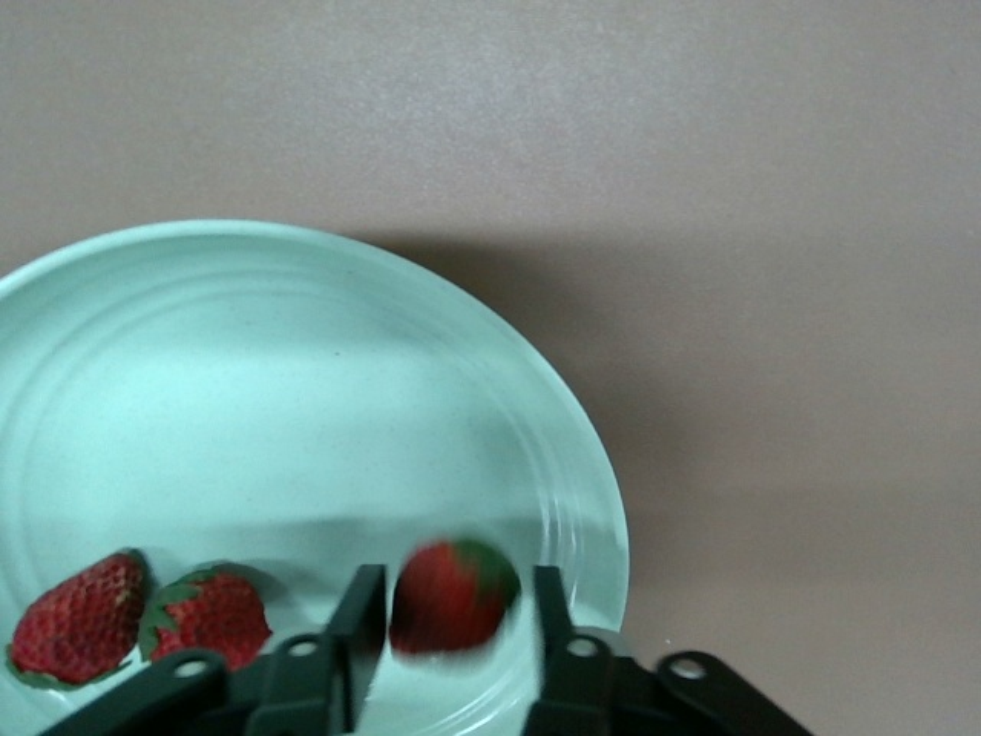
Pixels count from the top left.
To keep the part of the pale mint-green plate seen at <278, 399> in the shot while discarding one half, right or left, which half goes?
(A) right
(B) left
A
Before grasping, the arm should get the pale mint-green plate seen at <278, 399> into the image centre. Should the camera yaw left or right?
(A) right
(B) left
B
